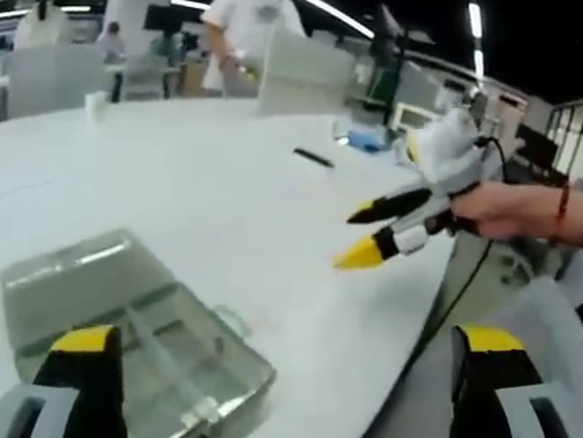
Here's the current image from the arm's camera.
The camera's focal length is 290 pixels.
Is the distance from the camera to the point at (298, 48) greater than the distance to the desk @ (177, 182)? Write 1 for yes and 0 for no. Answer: 1
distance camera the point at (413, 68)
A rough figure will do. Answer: Maybe 444 cm.
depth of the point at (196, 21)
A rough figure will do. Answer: I'd say 368 cm.
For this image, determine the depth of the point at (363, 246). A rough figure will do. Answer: Maybe 29 cm.
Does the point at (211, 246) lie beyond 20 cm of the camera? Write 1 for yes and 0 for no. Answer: 1
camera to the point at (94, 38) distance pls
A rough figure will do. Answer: 327 cm, roughly.
